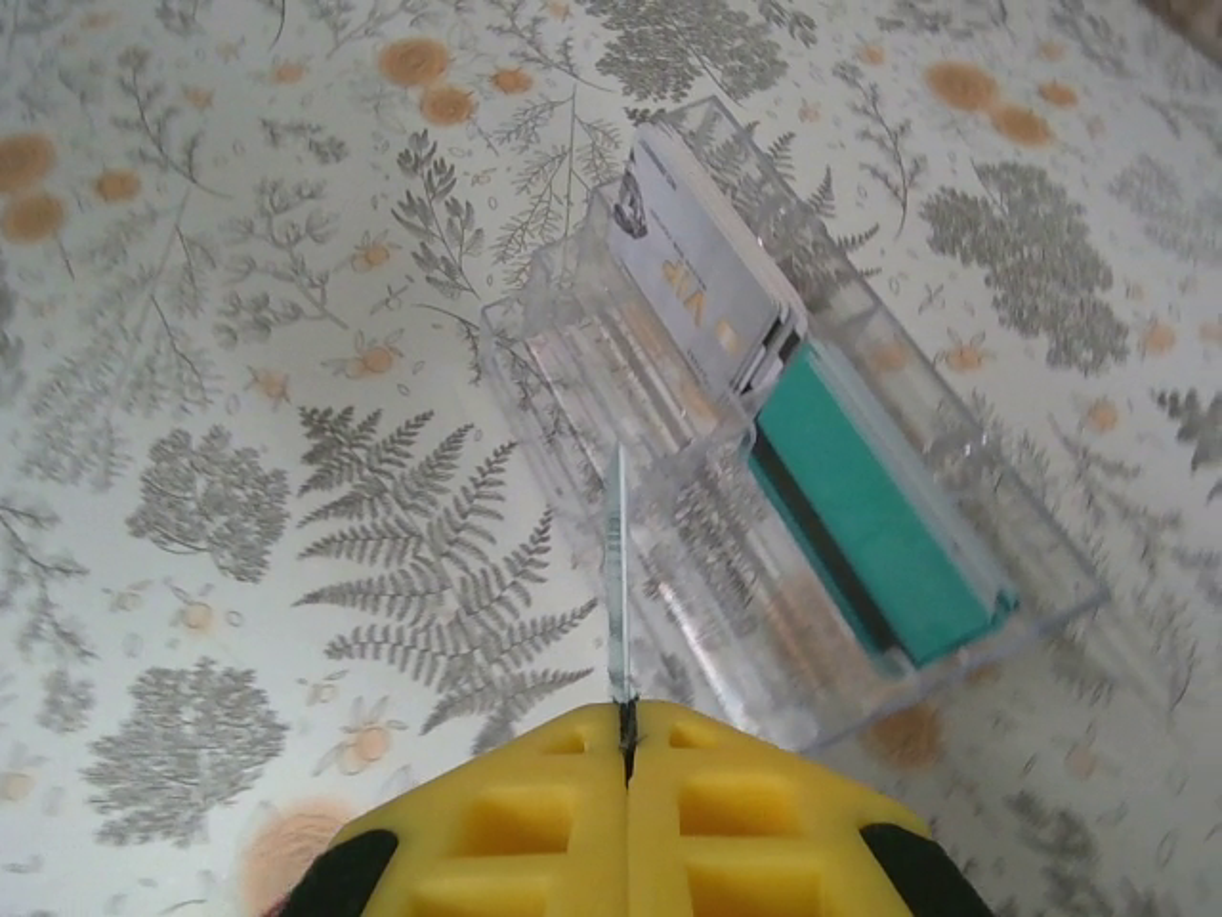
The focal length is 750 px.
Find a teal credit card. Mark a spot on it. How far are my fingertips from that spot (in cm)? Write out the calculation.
Where the fingertips would meet: at (626, 742), depth ~ 9.3 cm
Teal credit card: at (902, 562), depth ~ 19.8 cm
Ahead = object depth - fingertip depth = 19.8 - 9.3 = 10.5 cm
Right of the fingertips ~ 7.5 cm
Down from the fingertips ~ -0.8 cm
Total distance = sqrt(ahead**2 + right**2 + down**2) = sqrt(10.5**2 + 7.5**2 + (-0.8)**2) = 12.9 cm
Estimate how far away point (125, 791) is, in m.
0.241
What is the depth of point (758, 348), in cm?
23.1
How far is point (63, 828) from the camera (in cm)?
23.6
